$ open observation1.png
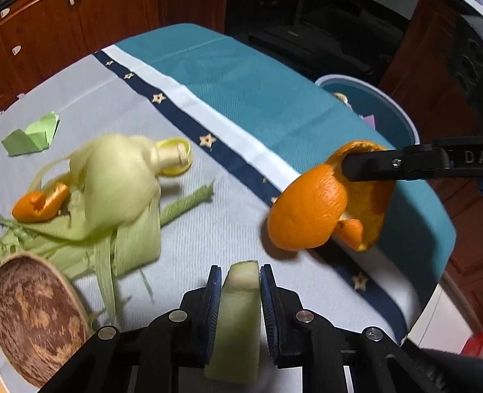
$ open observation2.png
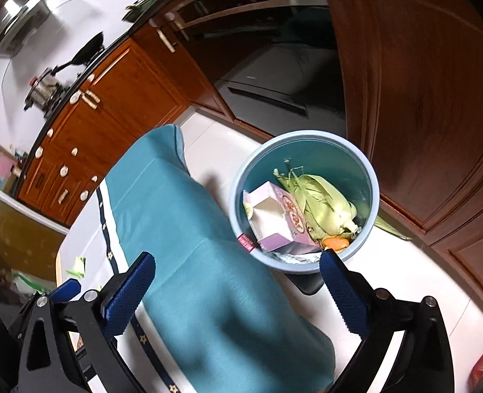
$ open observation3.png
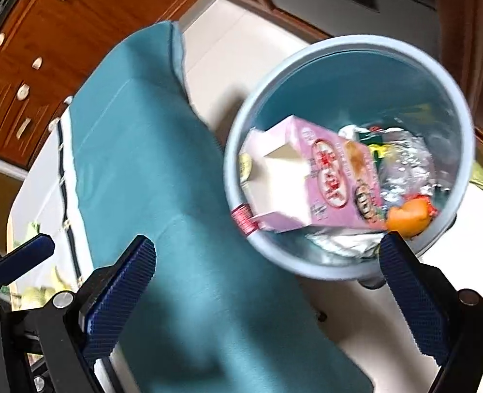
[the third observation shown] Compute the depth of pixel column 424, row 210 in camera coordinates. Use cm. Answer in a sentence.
The z-distance from the camera to pixel column 424, row 210 is 31.1 centimetres.
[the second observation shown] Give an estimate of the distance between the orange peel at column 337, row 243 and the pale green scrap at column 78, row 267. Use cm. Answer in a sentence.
Between the orange peel at column 337, row 243 and the pale green scrap at column 78, row 267, the distance is 58.2 centimetres.
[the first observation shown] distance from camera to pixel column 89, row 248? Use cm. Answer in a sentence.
The camera is separated from pixel column 89, row 248 by 13.3 centimetres.
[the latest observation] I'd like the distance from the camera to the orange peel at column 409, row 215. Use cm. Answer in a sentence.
The camera sees the orange peel at column 409, row 215 at a depth of 31.7 centimetres.
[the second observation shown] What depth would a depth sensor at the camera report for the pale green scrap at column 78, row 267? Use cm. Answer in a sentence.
The pale green scrap at column 78, row 267 sits 35.1 centimetres from the camera.
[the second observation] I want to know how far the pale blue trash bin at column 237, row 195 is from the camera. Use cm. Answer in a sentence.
The pale blue trash bin at column 237, row 195 has a depth from the camera of 33.4 centimetres.
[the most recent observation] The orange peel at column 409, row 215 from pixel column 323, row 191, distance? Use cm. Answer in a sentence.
A string stretched from the orange peel at column 409, row 215 to pixel column 323, row 191 would measure 13.1 centimetres.
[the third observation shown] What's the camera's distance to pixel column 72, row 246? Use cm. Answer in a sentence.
The distance from the camera to pixel column 72, row 246 is 34.8 centimetres.
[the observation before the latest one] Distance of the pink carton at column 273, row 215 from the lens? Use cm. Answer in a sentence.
The pink carton at column 273, row 215 is at a depth of 30.9 centimetres.
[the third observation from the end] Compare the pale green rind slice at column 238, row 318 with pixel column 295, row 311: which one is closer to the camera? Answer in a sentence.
Comparing the pale green rind slice at column 238, row 318 with pixel column 295, row 311, the nearer to the camera is pixel column 295, row 311.
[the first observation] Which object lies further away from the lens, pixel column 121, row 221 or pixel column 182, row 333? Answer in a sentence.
Ranking pixel column 121, row 221 and pixel column 182, row 333 by depth, the farther comes out as pixel column 121, row 221.
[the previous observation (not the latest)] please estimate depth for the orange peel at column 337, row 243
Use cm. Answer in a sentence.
The depth at the orange peel at column 337, row 243 is 33.2 centimetres.
